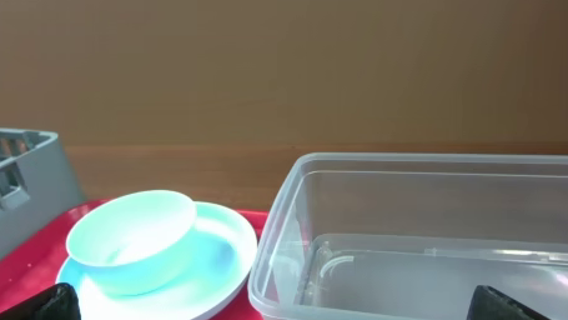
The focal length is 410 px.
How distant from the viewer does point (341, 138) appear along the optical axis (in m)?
0.630

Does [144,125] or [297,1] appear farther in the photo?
[144,125]

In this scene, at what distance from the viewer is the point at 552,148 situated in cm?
57.2

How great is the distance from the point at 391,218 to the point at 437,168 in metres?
0.064

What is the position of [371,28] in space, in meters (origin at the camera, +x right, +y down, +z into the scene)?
(0.118, -0.178, 0.546)

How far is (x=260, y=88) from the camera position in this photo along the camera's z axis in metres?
0.614

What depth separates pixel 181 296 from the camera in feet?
1.092

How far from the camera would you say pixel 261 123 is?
2.105 ft

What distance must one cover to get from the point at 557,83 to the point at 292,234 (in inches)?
17.48

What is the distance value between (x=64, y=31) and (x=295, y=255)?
1.758 feet

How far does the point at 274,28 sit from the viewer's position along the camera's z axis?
0.568 meters

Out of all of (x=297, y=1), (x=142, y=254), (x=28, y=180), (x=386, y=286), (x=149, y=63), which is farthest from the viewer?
(x=149, y=63)

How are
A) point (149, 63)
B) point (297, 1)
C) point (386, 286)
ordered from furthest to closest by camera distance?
point (149, 63) > point (297, 1) > point (386, 286)

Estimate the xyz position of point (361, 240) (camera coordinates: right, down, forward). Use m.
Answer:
(0.073, 0.076, 0.386)

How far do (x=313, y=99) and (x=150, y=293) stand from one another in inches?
14.60

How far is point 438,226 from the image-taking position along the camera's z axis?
363 millimetres

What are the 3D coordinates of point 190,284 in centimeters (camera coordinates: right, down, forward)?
(-8.0, 10.6, 34.4)

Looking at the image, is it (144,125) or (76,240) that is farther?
(144,125)

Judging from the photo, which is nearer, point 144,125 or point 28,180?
point 28,180

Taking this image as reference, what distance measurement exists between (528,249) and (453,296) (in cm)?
8.5

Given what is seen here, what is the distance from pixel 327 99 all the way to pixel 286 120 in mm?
73

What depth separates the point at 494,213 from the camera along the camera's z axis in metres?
0.343

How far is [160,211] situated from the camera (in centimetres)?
39.8
